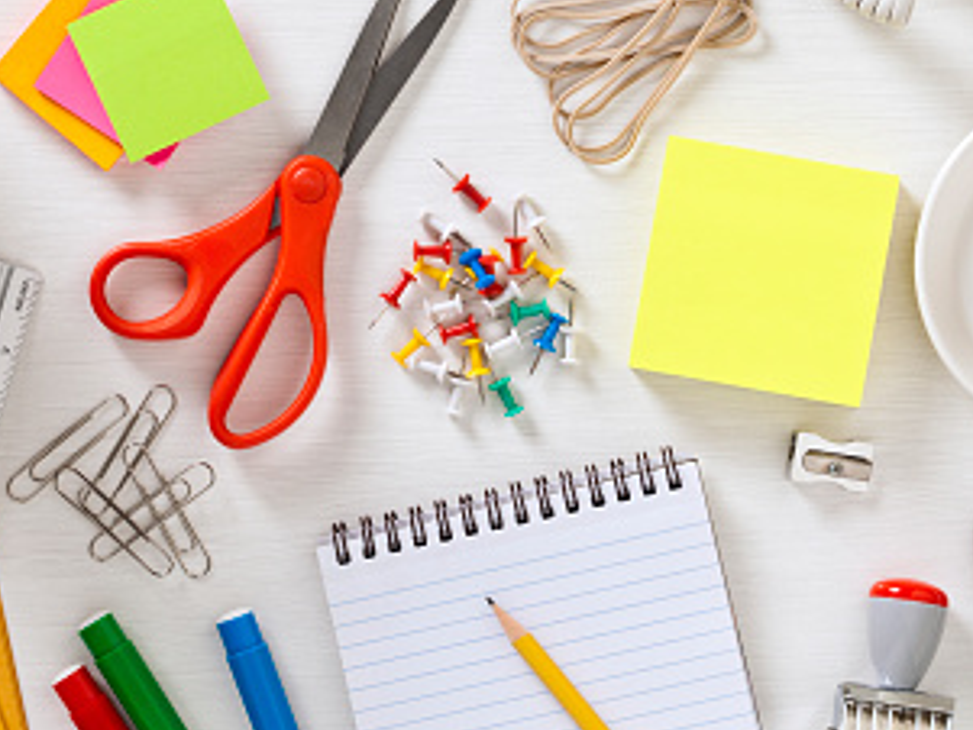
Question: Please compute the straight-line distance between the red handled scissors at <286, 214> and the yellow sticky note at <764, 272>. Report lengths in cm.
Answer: 15.5

